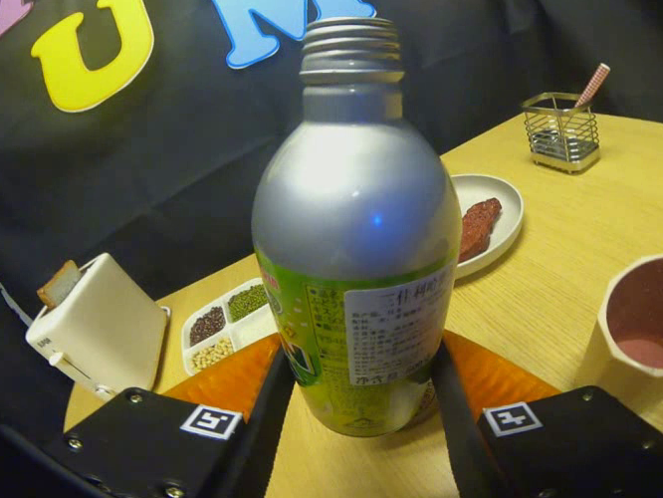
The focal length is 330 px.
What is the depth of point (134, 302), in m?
0.358
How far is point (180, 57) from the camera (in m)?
0.482
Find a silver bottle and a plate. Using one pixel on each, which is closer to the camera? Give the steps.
Silver bottle: at (356, 209), depth: about 7.3 cm
Plate: at (480, 186), depth: about 41.3 cm
Depths: 7.3 < 41.3
Answer: silver bottle
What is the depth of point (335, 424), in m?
0.118
